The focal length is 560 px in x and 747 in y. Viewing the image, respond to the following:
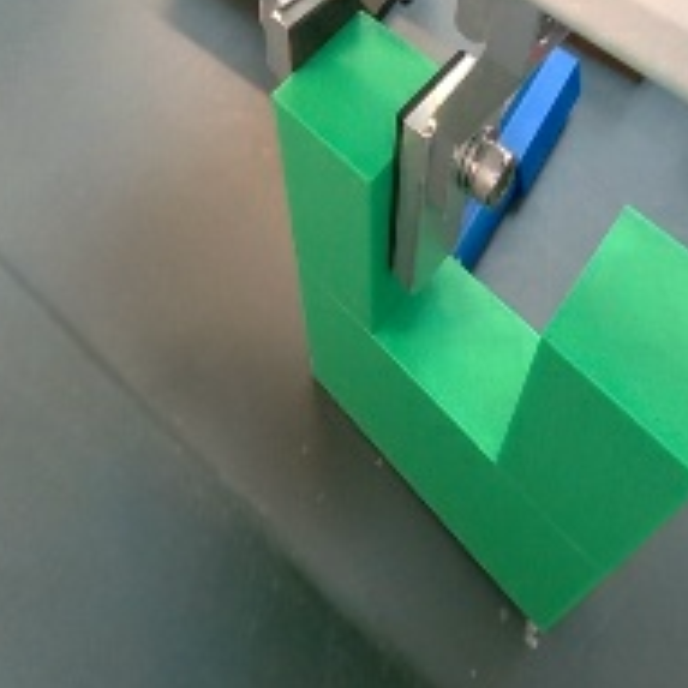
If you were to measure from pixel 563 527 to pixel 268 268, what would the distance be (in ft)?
0.449

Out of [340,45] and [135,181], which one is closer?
[340,45]

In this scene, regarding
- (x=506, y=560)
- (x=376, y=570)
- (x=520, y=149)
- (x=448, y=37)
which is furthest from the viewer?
(x=448, y=37)

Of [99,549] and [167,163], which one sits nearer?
[99,549]

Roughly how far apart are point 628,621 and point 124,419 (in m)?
0.171

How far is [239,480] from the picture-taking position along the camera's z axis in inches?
7.72

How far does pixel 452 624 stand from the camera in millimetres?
181

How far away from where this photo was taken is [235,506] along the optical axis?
19.2 cm

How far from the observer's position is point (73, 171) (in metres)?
0.242

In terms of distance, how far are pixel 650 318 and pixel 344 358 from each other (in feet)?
0.313

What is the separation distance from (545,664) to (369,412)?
8.0 centimetres

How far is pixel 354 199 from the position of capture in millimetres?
121

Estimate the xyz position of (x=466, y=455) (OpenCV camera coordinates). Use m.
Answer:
(0.032, 0.022, 0.148)

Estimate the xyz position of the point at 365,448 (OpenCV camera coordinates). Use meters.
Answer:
(0.008, 0.028, 0.201)

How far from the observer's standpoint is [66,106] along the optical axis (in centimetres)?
25.5

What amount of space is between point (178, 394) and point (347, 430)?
0.063 m

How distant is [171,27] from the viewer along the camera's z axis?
274 mm

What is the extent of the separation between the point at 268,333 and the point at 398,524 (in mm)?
72

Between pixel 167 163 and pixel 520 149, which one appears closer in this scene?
pixel 520 149

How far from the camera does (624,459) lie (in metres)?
0.100

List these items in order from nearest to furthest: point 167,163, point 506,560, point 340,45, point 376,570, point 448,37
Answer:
point 340,45
point 506,560
point 376,570
point 167,163
point 448,37

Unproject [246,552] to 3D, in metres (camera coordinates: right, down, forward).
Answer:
(-0.029, 0.047, 0.170)

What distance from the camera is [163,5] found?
0.917 feet
